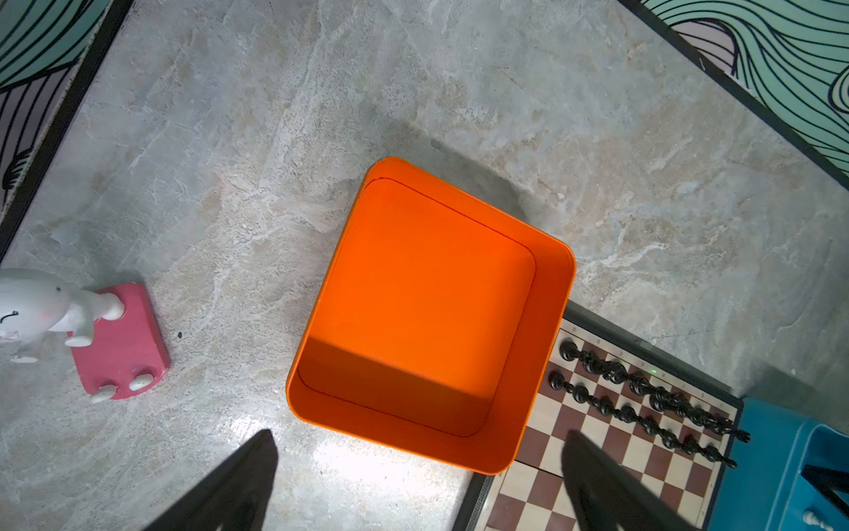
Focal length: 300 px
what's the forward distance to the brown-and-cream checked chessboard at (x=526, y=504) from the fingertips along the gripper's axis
roughly 10.0cm
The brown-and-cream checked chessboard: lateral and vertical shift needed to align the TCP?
10.5cm to the right, 22.5cm down
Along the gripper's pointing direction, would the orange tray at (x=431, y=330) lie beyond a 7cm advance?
yes
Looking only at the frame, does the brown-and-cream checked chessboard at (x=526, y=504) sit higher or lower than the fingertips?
lower
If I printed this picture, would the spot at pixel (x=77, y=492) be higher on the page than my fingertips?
no
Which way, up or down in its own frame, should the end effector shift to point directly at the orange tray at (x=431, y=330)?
down
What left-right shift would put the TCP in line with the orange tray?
1.5cm to the right
